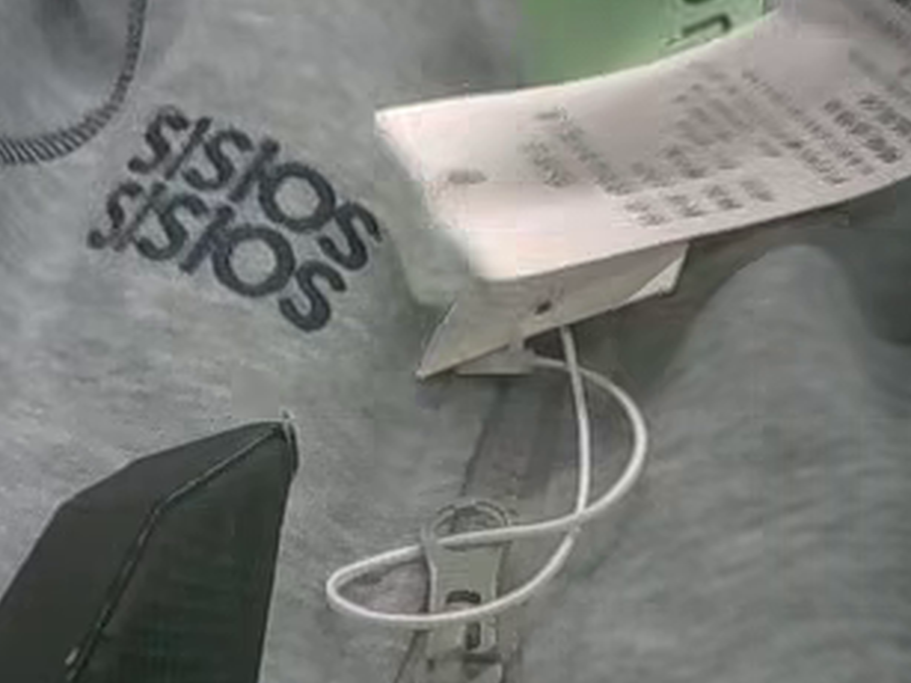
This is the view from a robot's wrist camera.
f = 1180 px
1. Actual length of the dark chest logo at (232, 227), please. Measure in inches. Leave out the unit.
1.3
